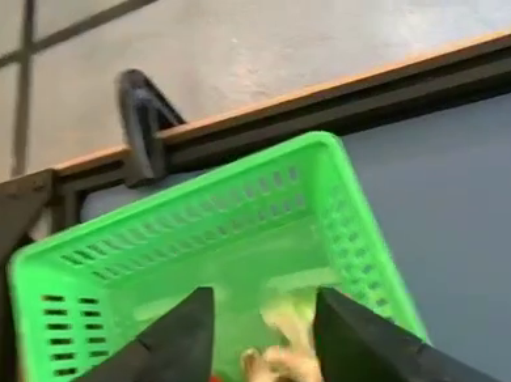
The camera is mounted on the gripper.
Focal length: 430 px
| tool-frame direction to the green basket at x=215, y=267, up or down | down |
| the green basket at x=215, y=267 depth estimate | 226 millimeters |
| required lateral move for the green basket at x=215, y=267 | left |
